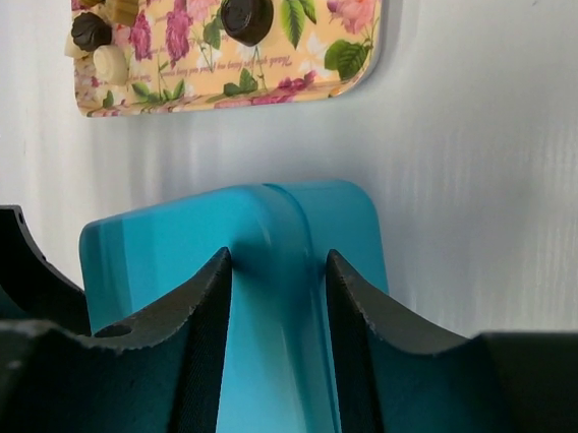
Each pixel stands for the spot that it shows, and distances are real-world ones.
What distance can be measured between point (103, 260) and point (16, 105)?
0.398 m

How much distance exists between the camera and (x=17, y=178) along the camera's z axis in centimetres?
52.4

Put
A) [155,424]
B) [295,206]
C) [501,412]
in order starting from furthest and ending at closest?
[295,206], [155,424], [501,412]

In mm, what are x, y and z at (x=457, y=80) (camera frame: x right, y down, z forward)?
(67, -54, 156)

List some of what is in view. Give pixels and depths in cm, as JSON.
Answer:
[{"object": "corner ridge", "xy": [278, 256], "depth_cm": 13.7}]

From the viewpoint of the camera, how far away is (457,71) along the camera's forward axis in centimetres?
15.6

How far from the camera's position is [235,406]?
0.531 feet

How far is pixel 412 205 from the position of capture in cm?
17.3

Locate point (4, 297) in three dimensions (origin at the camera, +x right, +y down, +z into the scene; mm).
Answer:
(-131, 37, 182)

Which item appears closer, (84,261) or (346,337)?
(346,337)

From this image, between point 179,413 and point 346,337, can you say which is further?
point 346,337

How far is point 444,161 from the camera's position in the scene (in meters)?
0.163

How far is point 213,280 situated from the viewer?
11.3 centimetres

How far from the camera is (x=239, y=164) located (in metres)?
0.242

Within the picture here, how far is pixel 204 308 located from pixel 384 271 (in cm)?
10.7

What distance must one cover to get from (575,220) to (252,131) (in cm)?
16.1

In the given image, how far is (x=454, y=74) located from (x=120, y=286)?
195 millimetres

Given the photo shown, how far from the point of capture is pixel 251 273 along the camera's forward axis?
5.66 inches
